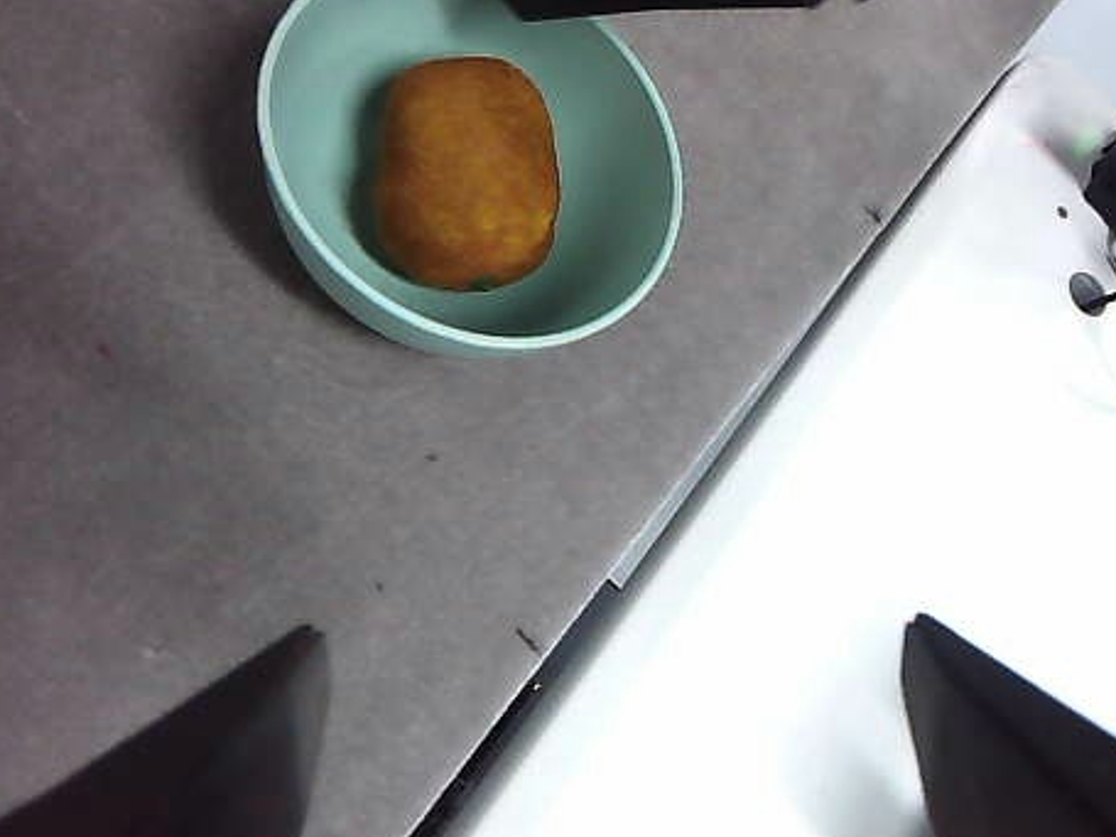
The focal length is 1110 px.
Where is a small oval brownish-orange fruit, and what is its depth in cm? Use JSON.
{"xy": [464, 173], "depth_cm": 31.0}
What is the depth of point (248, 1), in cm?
34.8
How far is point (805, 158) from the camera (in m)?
0.429
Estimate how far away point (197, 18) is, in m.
0.338
